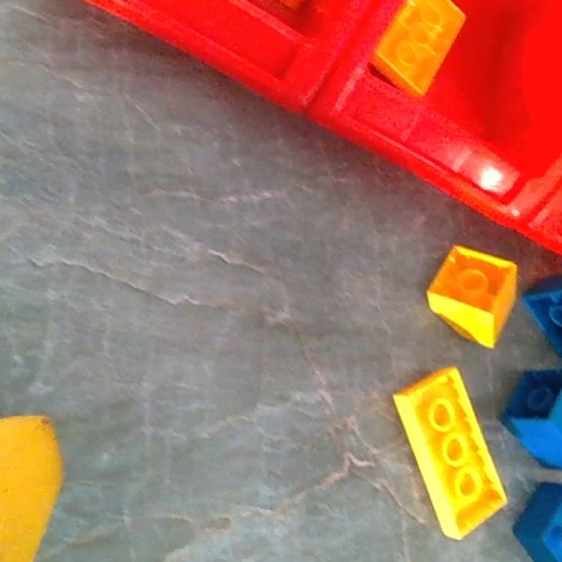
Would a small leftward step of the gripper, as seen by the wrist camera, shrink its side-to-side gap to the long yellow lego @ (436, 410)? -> no
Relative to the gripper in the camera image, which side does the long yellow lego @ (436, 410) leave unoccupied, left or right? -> left
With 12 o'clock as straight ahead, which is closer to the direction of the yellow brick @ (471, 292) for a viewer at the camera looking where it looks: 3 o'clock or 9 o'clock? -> 3 o'clock
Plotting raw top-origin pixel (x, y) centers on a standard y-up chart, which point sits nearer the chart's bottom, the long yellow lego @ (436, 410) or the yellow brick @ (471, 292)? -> the yellow brick
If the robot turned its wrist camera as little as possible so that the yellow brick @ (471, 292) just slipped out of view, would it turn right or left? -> left
